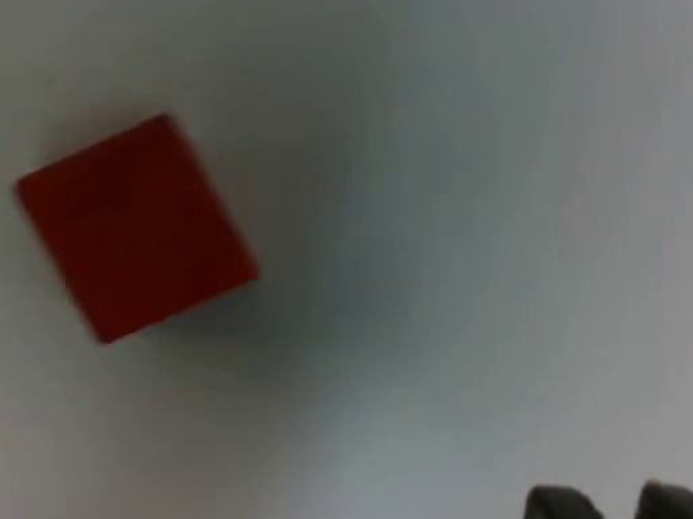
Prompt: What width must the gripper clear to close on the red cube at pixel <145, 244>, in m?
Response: roughly 0.047 m

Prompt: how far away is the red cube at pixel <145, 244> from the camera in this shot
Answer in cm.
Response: I'd estimate 22.3 cm.

